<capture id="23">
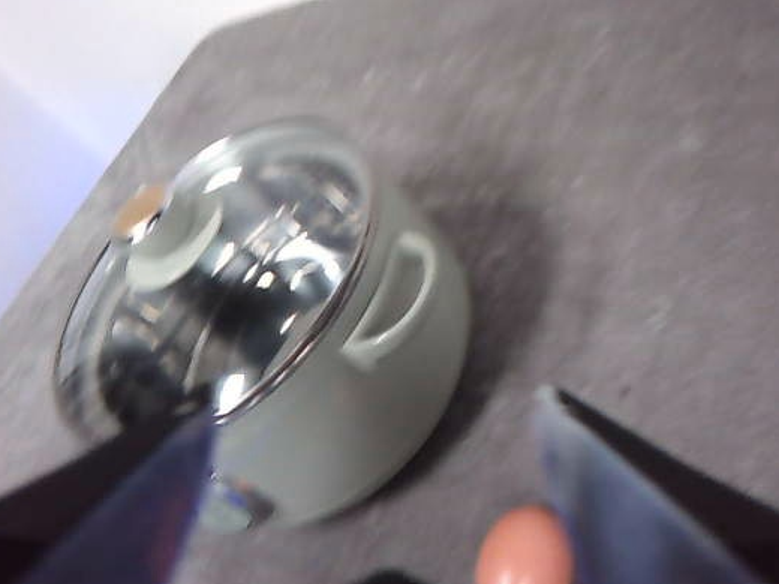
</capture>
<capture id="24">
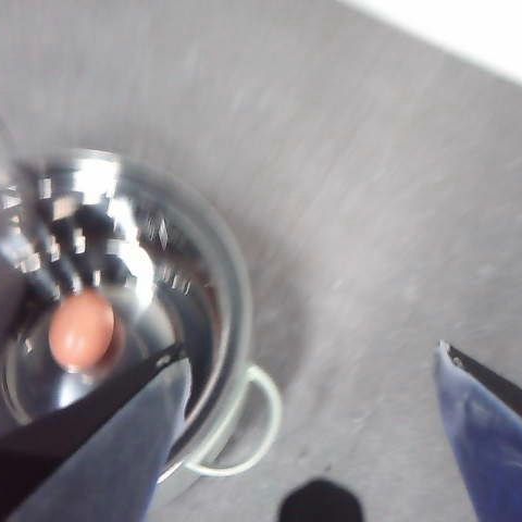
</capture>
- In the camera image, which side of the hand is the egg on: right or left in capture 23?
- right
